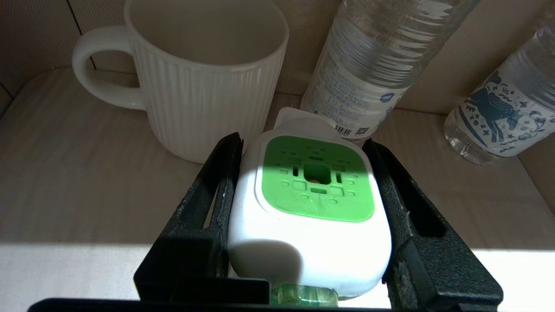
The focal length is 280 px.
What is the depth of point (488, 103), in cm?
24.5
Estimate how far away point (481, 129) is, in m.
0.25
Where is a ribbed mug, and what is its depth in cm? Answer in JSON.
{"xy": [204, 78], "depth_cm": 15.1}
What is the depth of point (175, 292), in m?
0.06
